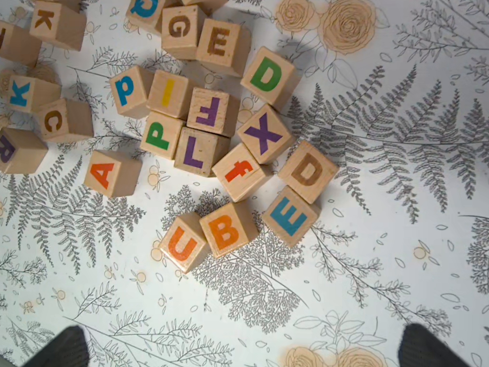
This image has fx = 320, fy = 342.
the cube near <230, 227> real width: 0.04 meters
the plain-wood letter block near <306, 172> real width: 0.03 meters
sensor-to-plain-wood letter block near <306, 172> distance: 0.21 meters
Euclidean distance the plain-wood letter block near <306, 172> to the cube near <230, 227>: 0.06 meters
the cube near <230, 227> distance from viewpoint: 0.23 meters
